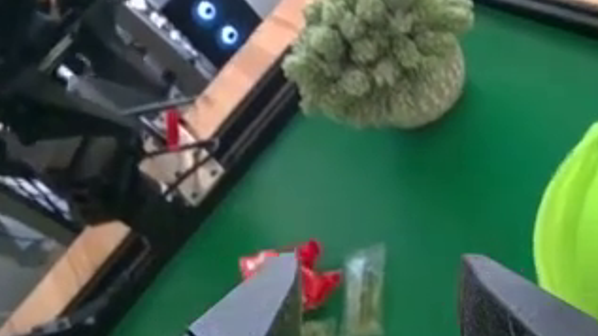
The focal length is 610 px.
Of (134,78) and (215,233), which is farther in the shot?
(215,233)

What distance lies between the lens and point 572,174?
0.994 ft

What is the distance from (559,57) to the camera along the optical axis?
1.592 feet

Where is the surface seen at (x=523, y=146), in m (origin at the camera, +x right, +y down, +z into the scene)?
(0.173, -0.017, 0.463)

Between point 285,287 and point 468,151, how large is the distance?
0.427 m

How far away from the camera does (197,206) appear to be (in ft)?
2.156

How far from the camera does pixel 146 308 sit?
2.119 feet

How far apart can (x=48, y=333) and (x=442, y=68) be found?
18.42 inches

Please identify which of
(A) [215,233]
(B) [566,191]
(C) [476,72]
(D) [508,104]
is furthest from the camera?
(A) [215,233]

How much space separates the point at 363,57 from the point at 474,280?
37.4cm

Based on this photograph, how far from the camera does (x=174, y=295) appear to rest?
0.628m

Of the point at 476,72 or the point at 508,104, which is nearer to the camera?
the point at 508,104

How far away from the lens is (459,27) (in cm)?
46.2

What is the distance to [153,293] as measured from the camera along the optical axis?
2.135 ft

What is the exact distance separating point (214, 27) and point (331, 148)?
1.621 meters

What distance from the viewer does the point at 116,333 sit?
2.153ft

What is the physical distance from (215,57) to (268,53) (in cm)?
145.1

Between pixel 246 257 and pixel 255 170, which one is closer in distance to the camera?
pixel 246 257

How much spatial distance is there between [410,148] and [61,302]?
472 millimetres

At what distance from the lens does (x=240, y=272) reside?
583 mm

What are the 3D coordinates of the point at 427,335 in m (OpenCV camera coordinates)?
(0.091, 0.118, 0.428)

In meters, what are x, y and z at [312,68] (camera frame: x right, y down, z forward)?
(0.011, -0.077, 0.483)

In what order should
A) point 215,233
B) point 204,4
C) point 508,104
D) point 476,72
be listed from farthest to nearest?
point 204,4 > point 215,233 > point 476,72 > point 508,104
